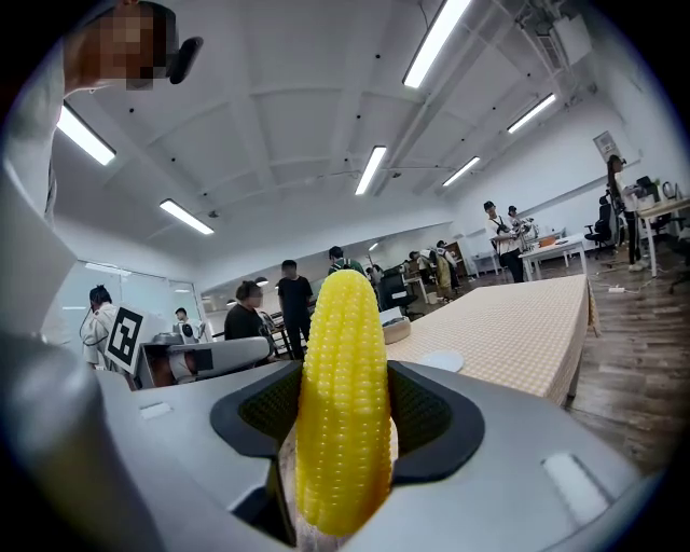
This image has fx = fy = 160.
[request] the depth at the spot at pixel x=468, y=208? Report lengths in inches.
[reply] 167.5 inches
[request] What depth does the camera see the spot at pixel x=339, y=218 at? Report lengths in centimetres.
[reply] 411.1 centimetres
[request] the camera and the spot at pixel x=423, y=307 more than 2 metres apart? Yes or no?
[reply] Yes
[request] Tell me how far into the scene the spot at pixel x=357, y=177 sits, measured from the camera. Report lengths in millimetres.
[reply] 2960 millimetres
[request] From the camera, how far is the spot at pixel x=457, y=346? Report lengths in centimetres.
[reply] 49.3 centimetres
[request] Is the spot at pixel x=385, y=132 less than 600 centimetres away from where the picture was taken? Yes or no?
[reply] Yes
